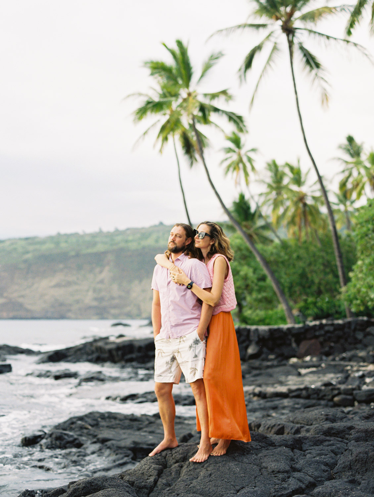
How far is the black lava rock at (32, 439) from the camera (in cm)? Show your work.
Endpoints: (21, 443), (46, 433)
Physical size ≈ 41.4 cm
Size in pixels = √((46 − 21)² + (443 − 433)²) = 27 px
Focal length ≈ 420 px
Depth = focal length × physical size ÷ size in pixels = 420 × 41.4 ÷ 27 = 644.0 cm
